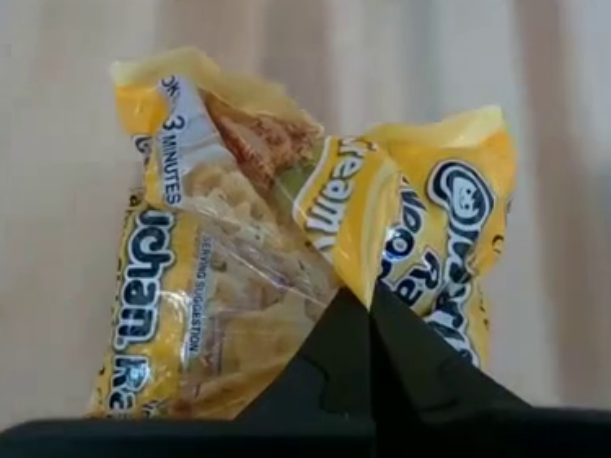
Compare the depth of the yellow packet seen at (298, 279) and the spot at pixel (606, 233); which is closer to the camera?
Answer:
The yellow packet seen at (298, 279).
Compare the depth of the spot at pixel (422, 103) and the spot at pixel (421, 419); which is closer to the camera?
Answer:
The spot at pixel (421, 419).
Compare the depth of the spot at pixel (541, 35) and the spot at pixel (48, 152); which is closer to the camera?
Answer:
The spot at pixel (48, 152).
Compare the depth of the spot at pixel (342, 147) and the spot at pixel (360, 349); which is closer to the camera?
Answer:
The spot at pixel (360, 349).
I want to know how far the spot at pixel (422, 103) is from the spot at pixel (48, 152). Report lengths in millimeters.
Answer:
153mm.
